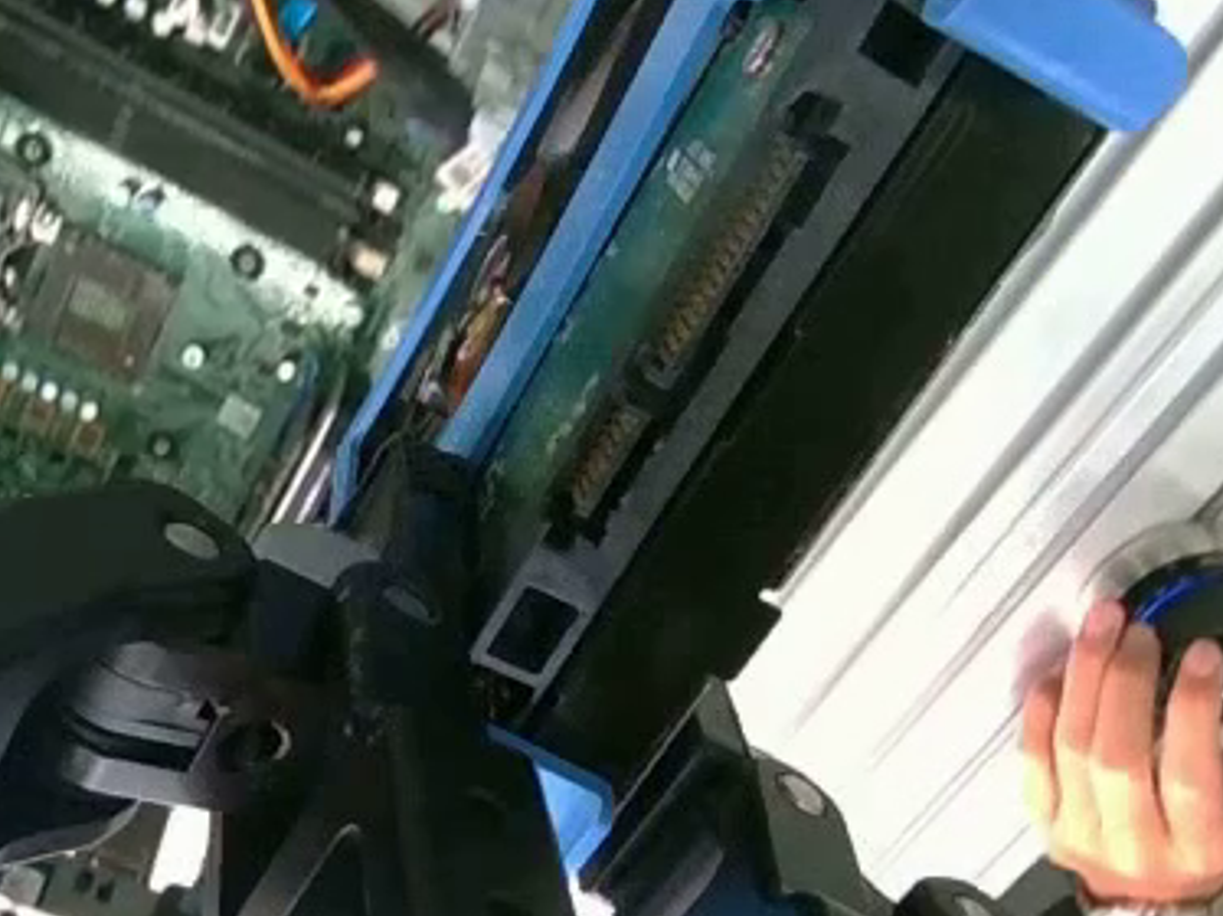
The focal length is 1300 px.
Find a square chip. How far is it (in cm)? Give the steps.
Position in the image: (103, 302)
Endpoints: (47, 277), (158, 333)
Size in pixels = sqrt((158 - 47)^2 + (333 - 277)^2) = 124 px
True size: about 4.0 cm
Distance = focal length * true size / size in pixels = 1300 * 4.0 / 124 = 41.9 cm
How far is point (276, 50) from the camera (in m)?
0.357
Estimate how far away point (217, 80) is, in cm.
38.9
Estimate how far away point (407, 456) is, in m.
0.152
